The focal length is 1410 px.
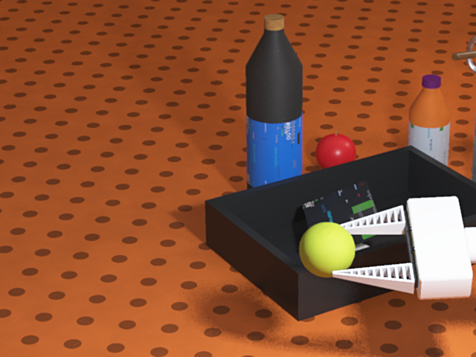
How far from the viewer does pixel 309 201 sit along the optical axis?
2184mm

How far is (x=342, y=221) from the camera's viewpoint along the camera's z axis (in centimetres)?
205.0

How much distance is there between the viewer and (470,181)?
2142 mm

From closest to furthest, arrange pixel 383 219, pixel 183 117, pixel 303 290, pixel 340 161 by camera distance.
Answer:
pixel 383 219, pixel 303 290, pixel 340 161, pixel 183 117

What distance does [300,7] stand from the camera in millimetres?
3124

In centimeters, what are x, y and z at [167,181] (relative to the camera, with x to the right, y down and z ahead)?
(-11.6, 0.4, 233.2)

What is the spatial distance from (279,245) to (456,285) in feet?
1.579

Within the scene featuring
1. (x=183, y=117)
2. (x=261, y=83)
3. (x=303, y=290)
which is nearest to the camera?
(x=303, y=290)

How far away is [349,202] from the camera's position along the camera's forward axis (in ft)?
6.867

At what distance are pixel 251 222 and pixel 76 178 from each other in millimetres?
361

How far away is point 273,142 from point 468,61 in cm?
44.8

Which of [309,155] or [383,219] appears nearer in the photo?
[383,219]

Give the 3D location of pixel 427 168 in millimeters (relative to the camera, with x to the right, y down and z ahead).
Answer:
(299, -16, 2219)

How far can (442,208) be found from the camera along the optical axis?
1.748 m

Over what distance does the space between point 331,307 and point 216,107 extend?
75.4cm

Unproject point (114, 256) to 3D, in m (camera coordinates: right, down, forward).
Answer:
(-0.185, 0.116, 2.101)

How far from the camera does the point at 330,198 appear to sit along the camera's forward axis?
2130mm

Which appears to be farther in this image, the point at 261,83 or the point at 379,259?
the point at 261,83

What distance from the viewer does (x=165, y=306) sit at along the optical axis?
196.6cm

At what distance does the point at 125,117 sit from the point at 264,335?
0.790m

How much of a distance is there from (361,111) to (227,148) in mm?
291

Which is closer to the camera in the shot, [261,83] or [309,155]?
[261,83]

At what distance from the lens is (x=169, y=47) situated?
2.908m
